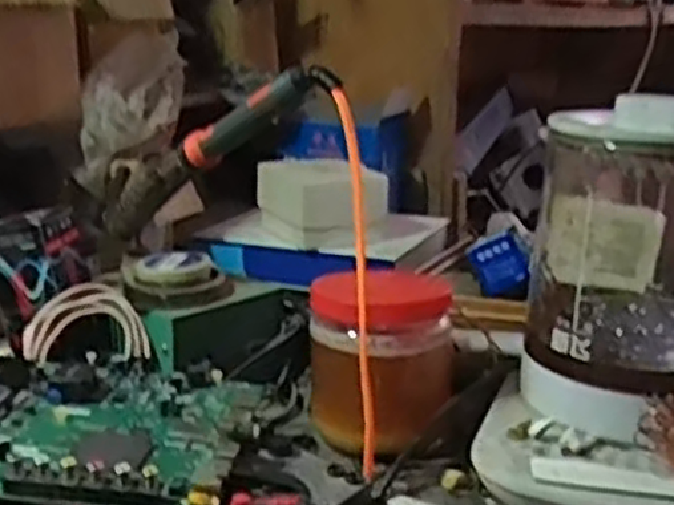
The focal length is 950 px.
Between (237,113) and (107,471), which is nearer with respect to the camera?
(107,471)

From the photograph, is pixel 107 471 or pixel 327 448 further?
pixel 327 448

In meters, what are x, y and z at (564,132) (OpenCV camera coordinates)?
(0.138, -0.073, 0.576)

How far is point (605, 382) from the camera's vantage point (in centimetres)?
56.8

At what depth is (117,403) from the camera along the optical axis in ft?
1.914

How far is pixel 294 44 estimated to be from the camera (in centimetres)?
113.8

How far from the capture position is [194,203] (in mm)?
848

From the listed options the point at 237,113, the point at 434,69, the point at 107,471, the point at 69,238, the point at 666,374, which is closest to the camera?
the point at 107,471

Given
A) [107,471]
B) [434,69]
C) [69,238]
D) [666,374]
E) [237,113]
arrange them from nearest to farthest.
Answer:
[107,471]
[666,374]
[237,113]
[69,238]
[434,69]

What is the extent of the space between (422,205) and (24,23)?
53.8cm

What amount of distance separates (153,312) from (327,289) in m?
0.140

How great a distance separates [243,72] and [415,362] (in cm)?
47.8

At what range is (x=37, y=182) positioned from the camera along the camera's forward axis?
2.722 ft

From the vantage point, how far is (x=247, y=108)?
0.603 metres

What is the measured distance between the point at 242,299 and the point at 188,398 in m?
0.124

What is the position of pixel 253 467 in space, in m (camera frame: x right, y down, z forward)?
(-0.048, 0.124, 0.548)

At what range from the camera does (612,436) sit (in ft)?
1.859

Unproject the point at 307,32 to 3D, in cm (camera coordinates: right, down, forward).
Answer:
(-3.5, -26.2, 113.4)

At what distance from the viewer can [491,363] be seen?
69.6cm

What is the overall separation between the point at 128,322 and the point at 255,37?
488mm

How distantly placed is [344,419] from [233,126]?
0.203 meters

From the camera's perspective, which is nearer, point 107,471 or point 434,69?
point 107,471

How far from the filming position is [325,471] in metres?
0.546
